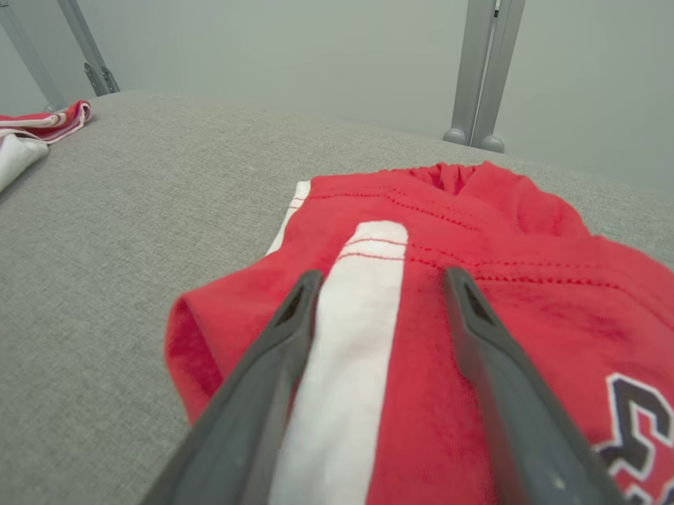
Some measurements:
**Question:** depth of the spot at pixel (520,381)
I need it in inches. Leave out the unit.
**Answer:** 3

**Question:** Need to know if the spot at pixel (400,98) is further from the camera than the gathered waist located at (455,174). True or false?
**Answer:** true

**Question:** Depth reading at the spot at pixel (22,412) (inches)? Leave out the unit.
**Answer:** 6

**Question:** What distance separates the spot at pixel (507,52) from the camera (inches)? Leave out the unit.
**Answer:** 18

**Question:** Please compare the spot at pixel (454,196) and the spot at pixel (456,92) and say which is nearer to the camera.
**Answer:** spot at pixel (454,196)

**Question:** What depth would a depth sensor at the camera report for the spot at pixel (97,452) (inches)? Leave out the unit.
**Answer:** 5

**Question:** Distance of the gathered waist located at (455,174) relative to the spot at pixel (97,452) (inches)? Leave out the unit.
**Answer:** 7

